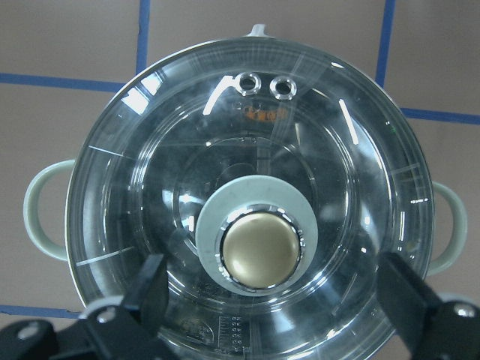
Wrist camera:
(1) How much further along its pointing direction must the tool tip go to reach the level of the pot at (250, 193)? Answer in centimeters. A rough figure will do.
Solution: Estimated 3 cm.
